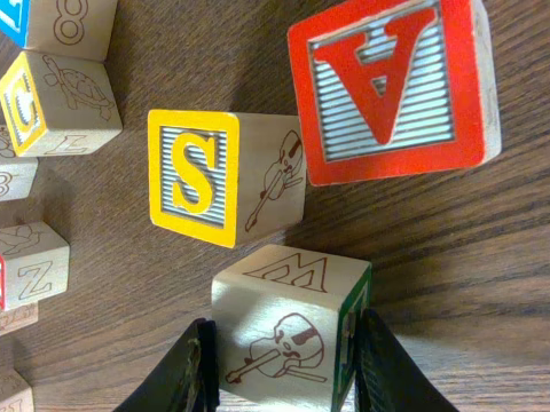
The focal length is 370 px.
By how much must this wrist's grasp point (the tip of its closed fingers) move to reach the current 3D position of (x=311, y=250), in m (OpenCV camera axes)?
(0.011, -0.021, 0.015)

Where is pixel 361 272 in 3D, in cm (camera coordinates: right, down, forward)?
(2.2, 1.7, 9.3)

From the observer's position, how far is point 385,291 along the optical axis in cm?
9.9

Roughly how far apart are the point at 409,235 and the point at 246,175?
44 millimetres

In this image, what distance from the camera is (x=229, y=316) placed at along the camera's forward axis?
89 mm

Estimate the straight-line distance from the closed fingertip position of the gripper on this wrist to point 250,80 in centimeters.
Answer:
7.5

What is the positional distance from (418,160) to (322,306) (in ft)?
0.117

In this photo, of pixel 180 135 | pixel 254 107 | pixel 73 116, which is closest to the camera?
pixel 180 135

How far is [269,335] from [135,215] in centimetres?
9.8

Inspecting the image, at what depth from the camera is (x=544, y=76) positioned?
0.073 m

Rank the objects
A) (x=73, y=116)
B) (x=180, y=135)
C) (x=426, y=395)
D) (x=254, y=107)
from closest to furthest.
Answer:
1. (x=426, y=395)
2. (x=180, y=135)
3. (x=254, y=107)
4. (x=73, y=116)

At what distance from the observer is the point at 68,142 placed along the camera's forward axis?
14.6 cm

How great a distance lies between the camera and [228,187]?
0.269 feet

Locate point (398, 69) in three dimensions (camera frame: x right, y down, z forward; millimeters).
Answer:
(20, -22, 61)

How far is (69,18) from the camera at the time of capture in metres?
0.133

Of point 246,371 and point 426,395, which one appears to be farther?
point 246,371

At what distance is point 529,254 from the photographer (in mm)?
79

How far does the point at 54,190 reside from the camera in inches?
7.74

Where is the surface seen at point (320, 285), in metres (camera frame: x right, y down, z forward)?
(0.011, 0.018, 0.086)

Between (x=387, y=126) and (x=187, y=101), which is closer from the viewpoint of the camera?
(x=387, y=126)

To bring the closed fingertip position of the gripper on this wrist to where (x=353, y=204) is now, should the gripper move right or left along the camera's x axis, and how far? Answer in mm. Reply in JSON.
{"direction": "right", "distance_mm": 22}

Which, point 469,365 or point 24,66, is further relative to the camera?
point 24,66

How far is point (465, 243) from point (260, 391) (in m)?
0.059

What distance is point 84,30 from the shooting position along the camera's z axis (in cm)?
13.8

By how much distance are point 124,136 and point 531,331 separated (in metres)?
0.151

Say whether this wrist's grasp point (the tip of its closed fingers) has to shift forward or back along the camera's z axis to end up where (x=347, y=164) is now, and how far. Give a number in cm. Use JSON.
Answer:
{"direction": "back", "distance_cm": 2.7}

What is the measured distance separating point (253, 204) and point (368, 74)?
0.039m
